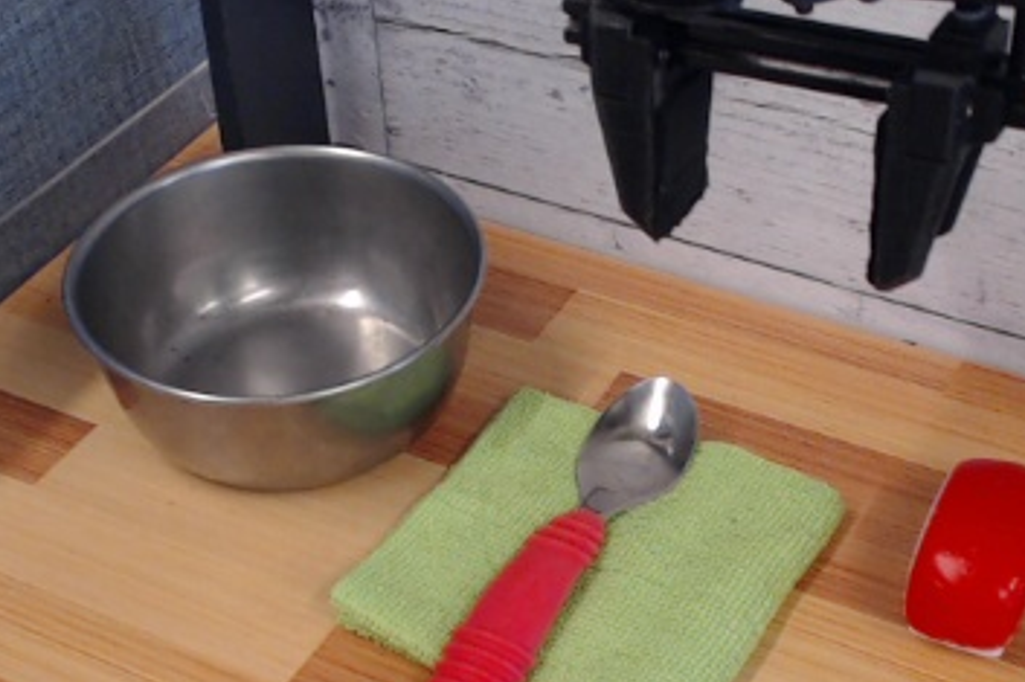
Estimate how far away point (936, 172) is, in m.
0.338
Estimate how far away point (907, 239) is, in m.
0.351
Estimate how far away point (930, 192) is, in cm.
34.1
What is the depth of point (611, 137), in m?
0.370
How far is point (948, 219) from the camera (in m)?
0.370
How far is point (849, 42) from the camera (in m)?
0.345
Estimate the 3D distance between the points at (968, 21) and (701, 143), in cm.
7.5
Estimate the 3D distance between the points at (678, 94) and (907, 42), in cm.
5.4
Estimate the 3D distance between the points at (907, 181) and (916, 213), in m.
0.007
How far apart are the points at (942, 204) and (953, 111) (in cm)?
2.1
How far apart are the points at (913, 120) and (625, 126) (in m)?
0.063
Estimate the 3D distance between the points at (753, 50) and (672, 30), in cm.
1.8
